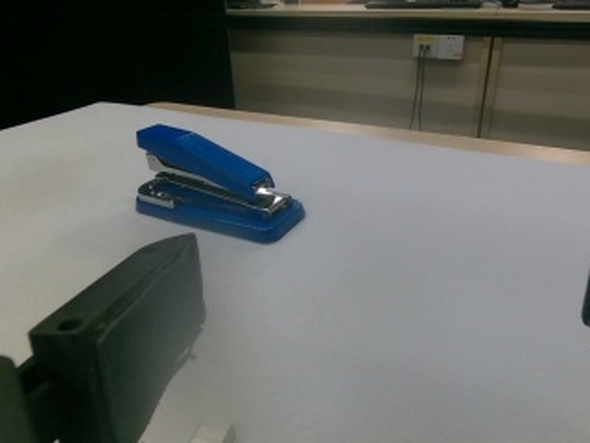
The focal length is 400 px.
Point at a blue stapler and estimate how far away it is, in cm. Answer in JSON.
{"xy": [211, 191], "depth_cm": 29.2}
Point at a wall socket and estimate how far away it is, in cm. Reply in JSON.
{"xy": [443, 47], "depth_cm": 137.2}
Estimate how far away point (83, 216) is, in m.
0.308
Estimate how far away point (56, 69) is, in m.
0.866
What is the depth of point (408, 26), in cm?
138.0
